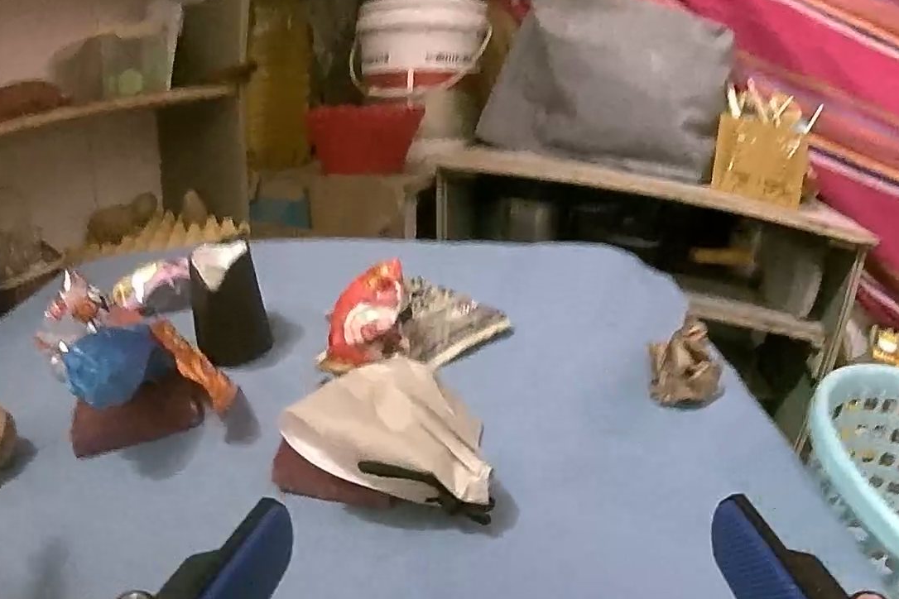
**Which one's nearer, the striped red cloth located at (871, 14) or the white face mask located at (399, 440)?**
The white face mask.

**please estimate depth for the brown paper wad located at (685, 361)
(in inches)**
Around 11 in.

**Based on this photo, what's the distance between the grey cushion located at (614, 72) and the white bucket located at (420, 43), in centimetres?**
Around 41 cm.

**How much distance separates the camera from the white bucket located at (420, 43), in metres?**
Around 0.90 m.

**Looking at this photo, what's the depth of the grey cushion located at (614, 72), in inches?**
Around 30 in.

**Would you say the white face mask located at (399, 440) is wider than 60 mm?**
Yes.

